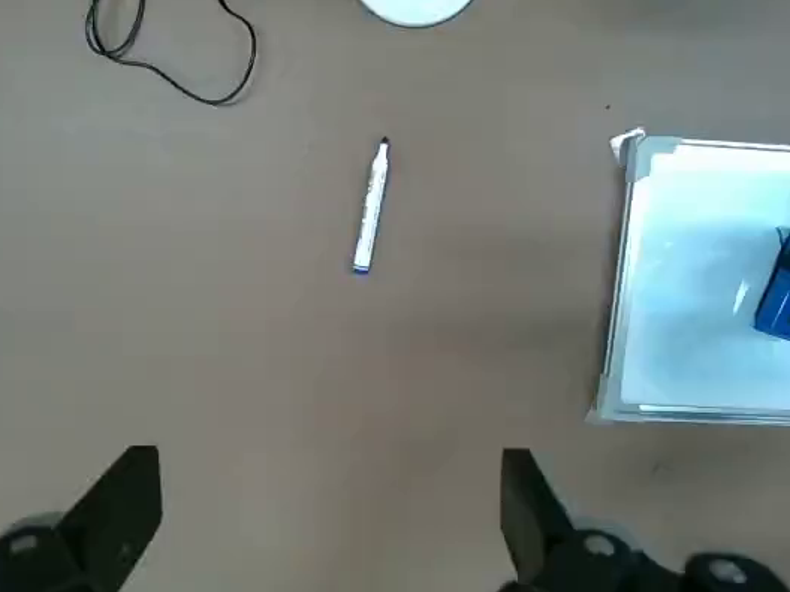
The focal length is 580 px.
To point the jaws dead-on at the marker at pixel (380,163), how much should they move horizontally and vertically in the tool frame, in inches? Leave out the unit. Count right and up as positive.
(1, 4)
How far ahead of the fingertips is the marker at pixel (380,163), measured along the gripper's pointing direction, in inches? Leave out the unit.
17
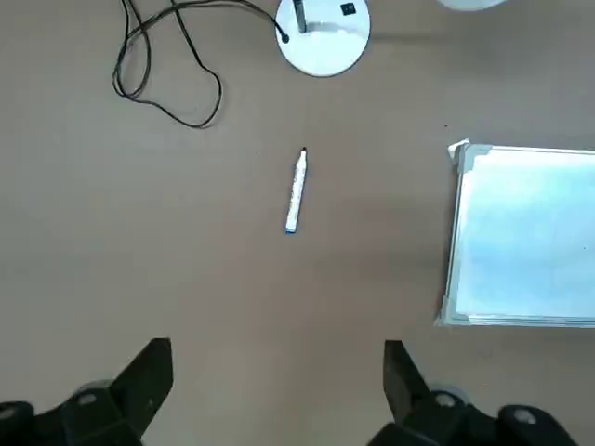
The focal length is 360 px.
To point the jaws dead-on at the marker, how much should they move horizontally and vertically in the tool frame, in inches? Leave out the unit. Use signs: + is right and up.
(0, 4)
How far ahead of the fingertips is the marker, measured along the gripper's pointing direction, in inches? Leave out the unit.
17
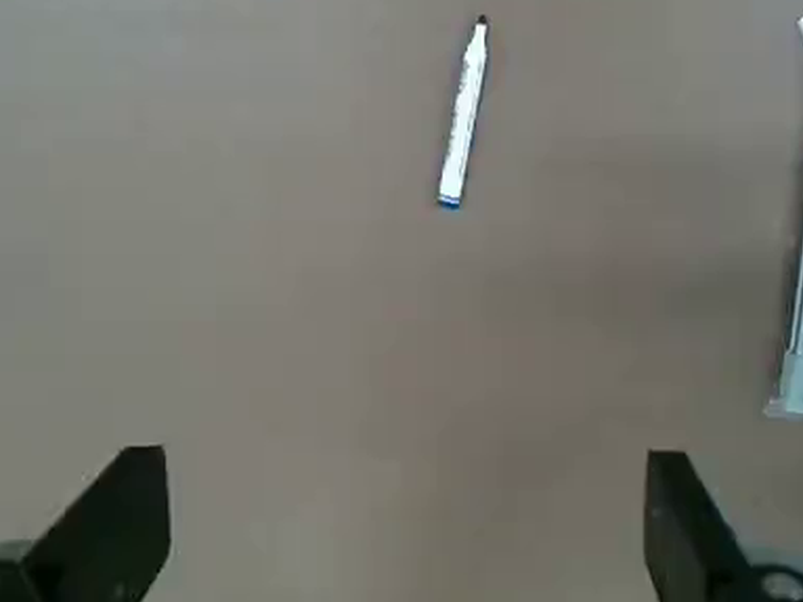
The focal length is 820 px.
To point the jaws dead-on at the marker at pixel (476,55), how much should they move horizontally and vertically in the tool frame, in inches? Leave out the unit. Use signs: + is right and up.
(1, 4)
How far ahead of the fingertips is the marker at pixel (476,55), measured along the gripper's pointing direction, in inches? Leave out the unit.
17
